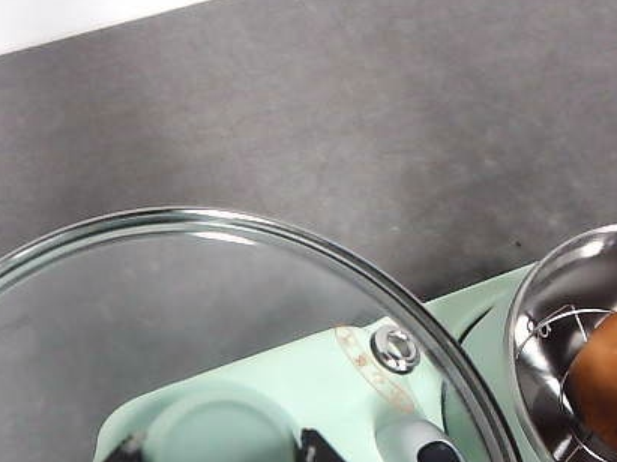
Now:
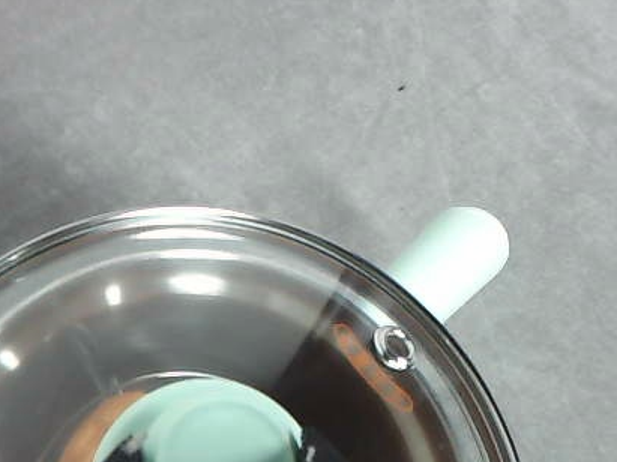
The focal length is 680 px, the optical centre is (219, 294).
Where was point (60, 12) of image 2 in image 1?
[492, 45]
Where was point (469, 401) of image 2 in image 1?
moved
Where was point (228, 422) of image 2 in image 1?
moved
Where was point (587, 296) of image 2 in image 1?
out of view
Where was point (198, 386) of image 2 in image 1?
moved
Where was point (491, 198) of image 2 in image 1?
out of view
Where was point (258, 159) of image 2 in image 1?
out of view
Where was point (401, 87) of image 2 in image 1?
out of view
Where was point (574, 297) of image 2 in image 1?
out of view
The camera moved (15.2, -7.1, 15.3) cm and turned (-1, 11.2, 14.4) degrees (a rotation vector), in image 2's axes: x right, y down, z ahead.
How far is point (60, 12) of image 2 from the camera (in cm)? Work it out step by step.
Match in image 1: (492, 45)
Lens distortion: small
Without the rotation = (492, 45) rotated by (1, -11.2, -14.4) degrees = (282, 2)
Disparity in x = 282 - 60 = 222 px
Pixels from centre = 282 - 219 = 63 px
Depth = (focal length · move right - pixels from centre · move ahead) / disparity = (680 · 15.2 - 63 · 15.3) / 222 = (10336 - 963.9) / 222 = 9372.1 / 222 = 42.2 cm
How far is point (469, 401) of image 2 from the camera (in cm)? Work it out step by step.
Match in image 1: it moved, so can't triangulate
Depth by eye ≈ 18.2 cm
